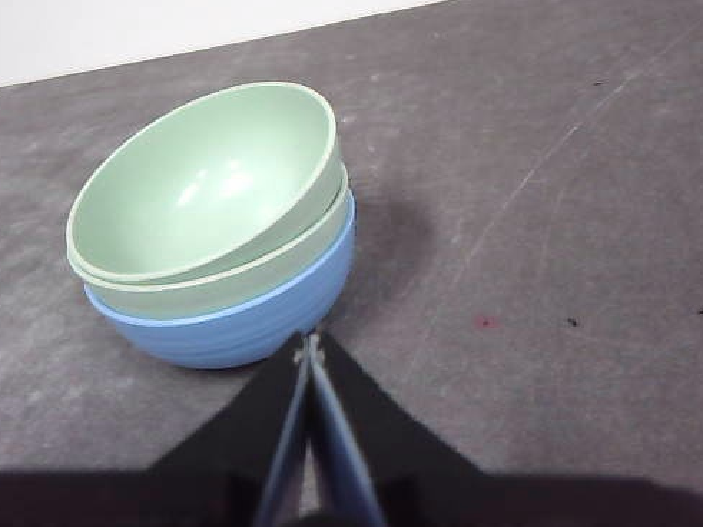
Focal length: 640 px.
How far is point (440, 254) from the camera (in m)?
0.349
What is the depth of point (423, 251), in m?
0.354
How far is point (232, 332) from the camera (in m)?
0.270
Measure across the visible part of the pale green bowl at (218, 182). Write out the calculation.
Actual span ~ 13.1 cm
Edge pixels: (66, 232), (336, 142)
Apparent span = sqrt((336 - 66)**2 + (232 - 142)**2) = 285 px
